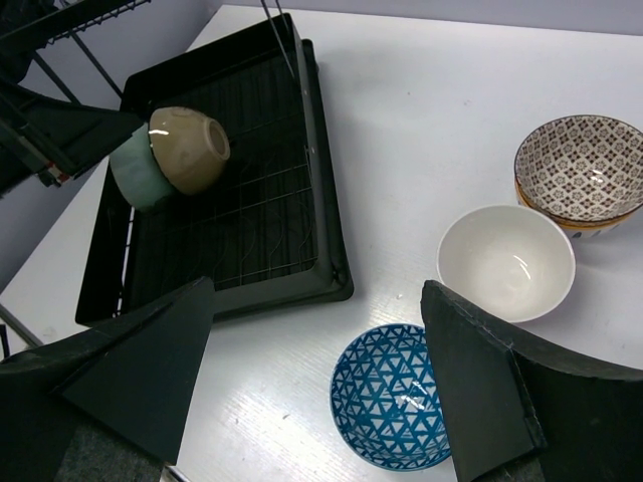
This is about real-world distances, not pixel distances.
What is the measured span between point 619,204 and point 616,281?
74 mm

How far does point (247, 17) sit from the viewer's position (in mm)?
770

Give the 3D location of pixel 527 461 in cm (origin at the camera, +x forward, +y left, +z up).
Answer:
(7.0, -3.6, -4.0)

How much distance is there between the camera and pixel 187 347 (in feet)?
0.400

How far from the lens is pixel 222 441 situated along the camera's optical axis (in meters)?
0.428

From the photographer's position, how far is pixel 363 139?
54.6cm

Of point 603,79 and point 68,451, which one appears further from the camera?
point 603,79

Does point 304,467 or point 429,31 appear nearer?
point 304,467

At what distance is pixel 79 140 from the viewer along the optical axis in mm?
343

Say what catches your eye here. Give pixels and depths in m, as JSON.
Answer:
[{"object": "white bowl", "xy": [504, 261], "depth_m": 0.401}, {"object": "dish rack", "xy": [242, 231], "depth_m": 0.508}]

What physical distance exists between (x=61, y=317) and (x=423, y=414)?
53.9 cm

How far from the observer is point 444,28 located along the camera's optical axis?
0.585 meters

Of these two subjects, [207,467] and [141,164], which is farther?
[141,164]

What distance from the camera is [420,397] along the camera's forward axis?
36.4 cm

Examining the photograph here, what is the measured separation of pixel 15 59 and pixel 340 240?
404mm

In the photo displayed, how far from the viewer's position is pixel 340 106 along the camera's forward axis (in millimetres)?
585

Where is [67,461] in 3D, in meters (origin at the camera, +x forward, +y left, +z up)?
(0.071, 0.047, -0.040)

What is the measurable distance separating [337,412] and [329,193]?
0.231 metres
